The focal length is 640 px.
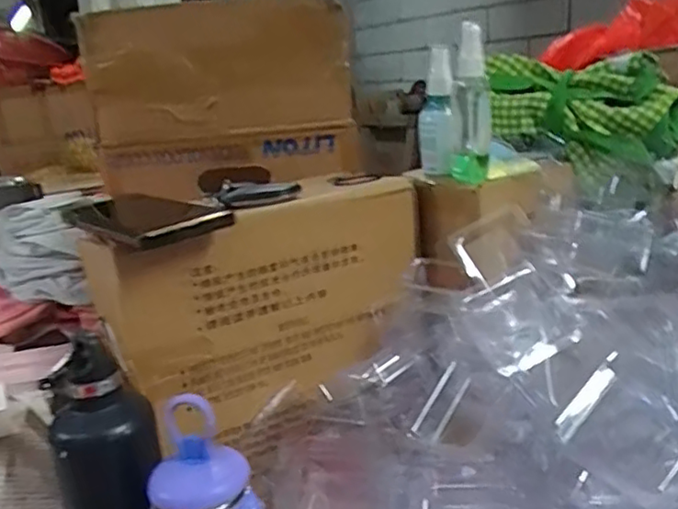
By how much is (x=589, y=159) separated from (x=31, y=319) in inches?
22.28

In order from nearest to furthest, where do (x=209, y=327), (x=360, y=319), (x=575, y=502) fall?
(x=575, y=502), (x=209, y=327), (x=360, y=319)

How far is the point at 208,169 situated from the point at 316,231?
29.0 cm

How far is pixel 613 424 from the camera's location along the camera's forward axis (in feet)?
1.39

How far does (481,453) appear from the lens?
45.8cm

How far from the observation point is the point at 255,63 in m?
0.90

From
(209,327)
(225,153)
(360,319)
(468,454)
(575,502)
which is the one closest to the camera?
(575,502)

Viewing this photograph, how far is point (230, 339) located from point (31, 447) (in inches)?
7.21

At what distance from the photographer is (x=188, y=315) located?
52.2 cm

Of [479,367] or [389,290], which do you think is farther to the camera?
[389,290]

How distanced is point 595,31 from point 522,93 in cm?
18.0

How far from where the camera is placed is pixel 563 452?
0.43 metres

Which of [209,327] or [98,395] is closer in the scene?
[98,395]

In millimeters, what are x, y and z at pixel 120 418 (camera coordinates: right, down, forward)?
(-151, 114, 441)

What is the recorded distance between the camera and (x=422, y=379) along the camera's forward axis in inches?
20.79

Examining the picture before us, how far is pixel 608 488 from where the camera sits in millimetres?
413

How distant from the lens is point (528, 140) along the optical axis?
26.29 inches

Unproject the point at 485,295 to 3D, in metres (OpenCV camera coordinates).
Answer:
(0.120, 0.034, 0.523)

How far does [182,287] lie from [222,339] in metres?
0.06

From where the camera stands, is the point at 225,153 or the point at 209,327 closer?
the point at 209,327

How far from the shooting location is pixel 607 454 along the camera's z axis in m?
0.42

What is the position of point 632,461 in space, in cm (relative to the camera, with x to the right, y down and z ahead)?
(19.1, 13.5, 41.5)

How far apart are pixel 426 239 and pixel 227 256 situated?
0.641 ft
